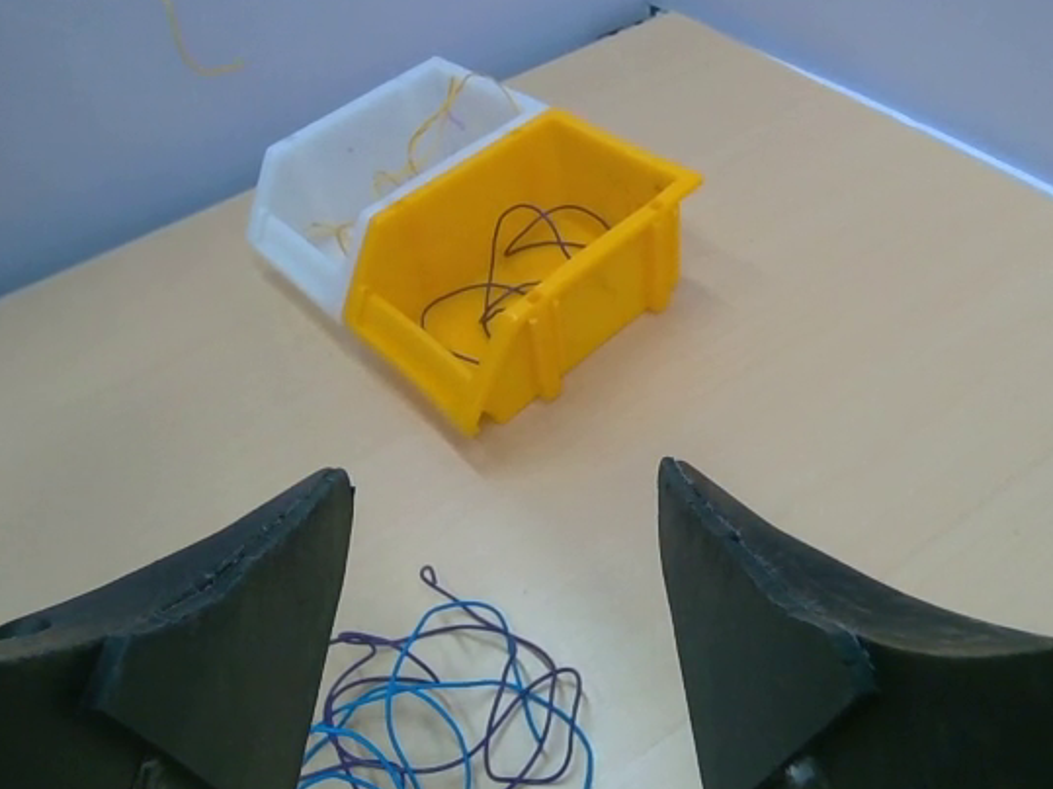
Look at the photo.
Question: For someone behind the camera facing the same way, is the white plastic bin located at (x=327, y=176) on their right-hand side? Format: JSON
Answer: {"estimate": "no"}

Question: If this image were displayed normally, would the part of the white plastic bin located at (x=327, y=176) show up on the left or right half? Format: JSON
Answer: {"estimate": "left"}

